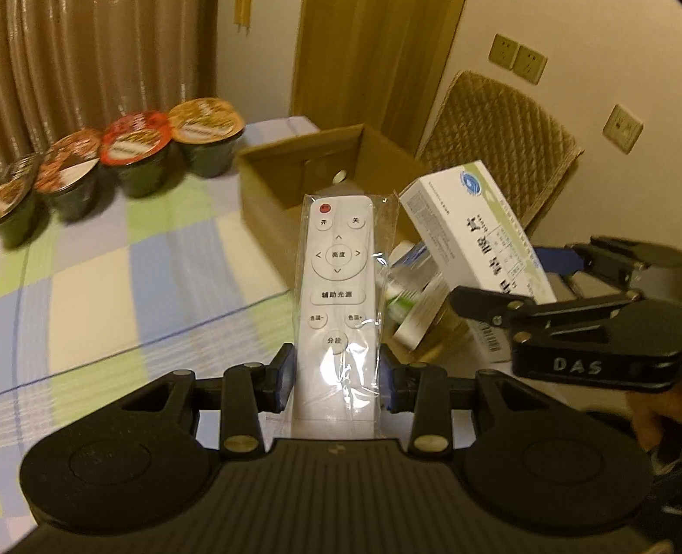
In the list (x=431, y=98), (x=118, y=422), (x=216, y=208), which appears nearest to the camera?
(x=118, y=422)

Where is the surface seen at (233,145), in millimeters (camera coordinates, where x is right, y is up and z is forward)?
(-183, 224, 501)

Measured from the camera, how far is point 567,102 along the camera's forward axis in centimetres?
56.0

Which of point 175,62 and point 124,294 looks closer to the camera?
point 124,294

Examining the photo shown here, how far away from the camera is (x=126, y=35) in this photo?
0.81 m

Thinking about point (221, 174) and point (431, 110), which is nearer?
point (221, 174)

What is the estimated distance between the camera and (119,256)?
0.40 meters

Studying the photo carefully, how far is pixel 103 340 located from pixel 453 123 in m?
0.96

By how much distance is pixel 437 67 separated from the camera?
2.667ft

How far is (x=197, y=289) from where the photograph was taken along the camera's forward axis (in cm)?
39.8

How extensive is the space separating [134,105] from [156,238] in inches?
45.49

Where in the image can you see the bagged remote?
(337, 274)

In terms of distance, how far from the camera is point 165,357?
333mm

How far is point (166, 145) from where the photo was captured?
444 mm

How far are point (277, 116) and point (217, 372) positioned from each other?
0.70 m

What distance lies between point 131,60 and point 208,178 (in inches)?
40.55

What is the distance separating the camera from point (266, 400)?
98 mm

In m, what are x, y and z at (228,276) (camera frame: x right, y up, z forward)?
(-0.151, 0.001, 0.419)
